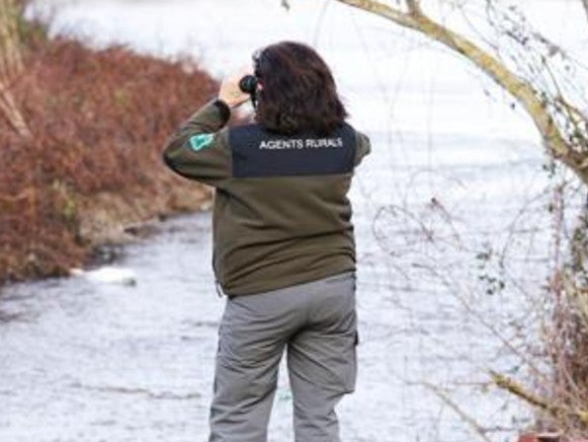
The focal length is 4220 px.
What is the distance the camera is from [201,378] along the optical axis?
31331 mm

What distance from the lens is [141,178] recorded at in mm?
47081

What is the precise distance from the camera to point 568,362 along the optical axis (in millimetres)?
22108

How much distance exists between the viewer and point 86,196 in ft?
146

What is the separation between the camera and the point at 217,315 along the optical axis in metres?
36.1

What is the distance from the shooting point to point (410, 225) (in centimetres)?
3433

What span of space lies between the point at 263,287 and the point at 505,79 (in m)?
6.35

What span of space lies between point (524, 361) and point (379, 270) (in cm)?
1585

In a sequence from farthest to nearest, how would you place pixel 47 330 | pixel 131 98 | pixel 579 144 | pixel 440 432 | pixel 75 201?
pixel 131 98
pixel 75 201
pixel 47 330
pixel 440 432
pixel 579 144

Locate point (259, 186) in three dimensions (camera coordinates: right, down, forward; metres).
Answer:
(-0.11, -0.11, 13.53)

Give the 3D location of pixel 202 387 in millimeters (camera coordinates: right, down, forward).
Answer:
(-661, 1209, 30659)

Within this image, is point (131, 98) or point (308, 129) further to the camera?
point (131, 98)

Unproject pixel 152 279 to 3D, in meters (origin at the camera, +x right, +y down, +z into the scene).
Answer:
(-1.33, 0.54, 39.52)

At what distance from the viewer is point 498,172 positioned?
152 ft

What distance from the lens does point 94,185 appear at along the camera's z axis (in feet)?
147

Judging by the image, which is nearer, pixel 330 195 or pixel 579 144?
pixel 330 195

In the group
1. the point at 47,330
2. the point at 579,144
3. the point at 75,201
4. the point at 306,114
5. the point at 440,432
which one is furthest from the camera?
the point at 75,201

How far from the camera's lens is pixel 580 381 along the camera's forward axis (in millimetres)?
22062

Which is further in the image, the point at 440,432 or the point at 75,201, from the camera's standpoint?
the point at 75,201

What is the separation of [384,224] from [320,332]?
23.7 m

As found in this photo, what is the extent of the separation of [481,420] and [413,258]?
7.51 m

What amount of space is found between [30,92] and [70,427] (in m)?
21.2

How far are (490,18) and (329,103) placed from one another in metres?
7.18
